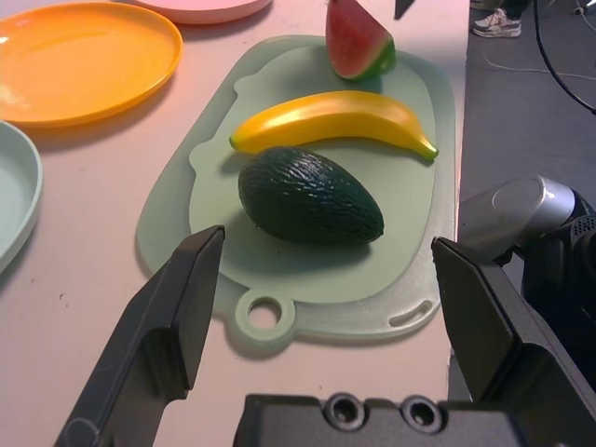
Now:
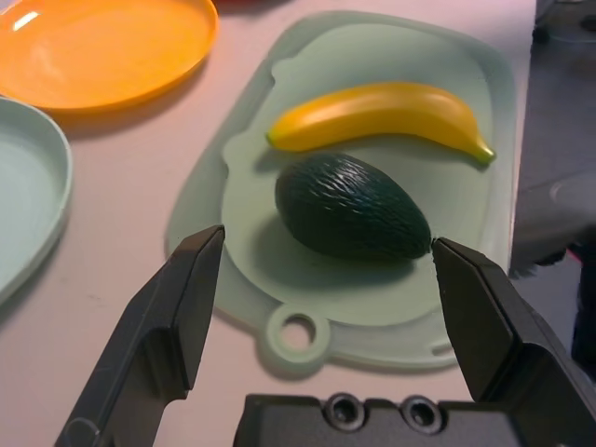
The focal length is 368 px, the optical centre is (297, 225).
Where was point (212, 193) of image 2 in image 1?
[180, 194]
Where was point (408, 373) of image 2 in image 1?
[369, 344]
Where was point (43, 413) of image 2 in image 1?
[10, 408]
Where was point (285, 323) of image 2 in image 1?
[252, 306]
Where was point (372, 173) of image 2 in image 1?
[325, 163]
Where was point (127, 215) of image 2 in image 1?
[96, 218]
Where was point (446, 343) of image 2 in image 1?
[404, 315]
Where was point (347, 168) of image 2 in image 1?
[303, 158]
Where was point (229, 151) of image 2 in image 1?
[195, 157]
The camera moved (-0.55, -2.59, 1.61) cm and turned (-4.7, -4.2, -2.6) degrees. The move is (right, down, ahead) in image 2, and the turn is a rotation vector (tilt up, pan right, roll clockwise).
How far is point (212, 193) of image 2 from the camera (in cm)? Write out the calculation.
In image 1: (180, 194)
Lens distortion: small
With the camera's turn undone = (180, 194) rotated by (4.7, 4.2, 2.6) degrees = (210, 160)
Disparity in y = 160 − 193 = -33 px
Pixels from centre = 160 − 225 = -65 px
Depth = (focal length × move down − pixels from centre × move ahead) ÷ disparity = (368 × (-2.59) − (-65) × 1.61) ÷ (-33) = (-953.12 − (-104.65)) ÷ (-33) = -848.47 ÷ (-33) = 25.7 cm
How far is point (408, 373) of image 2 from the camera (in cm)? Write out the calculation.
In image 1: (369, 344)
Lens distortion: small
With the camera's turn undone = (369, 344) rotated by (4.7, 4.2, 2.6) degrees = (391, 317)
Disparity in y = 317 − 373 = -56 px
Pixels from centre = 317 − 225 = 92 px
Depth = (focal length × move down − pixels from centre × move ahead) ÷ disparity = (368 × (-2.59) − 92 × 1.61) ÷ (-56) = (-953.12 − 148.12) ÷ (-56) = -1101.24 ÷ (-56) = 19.7 cm
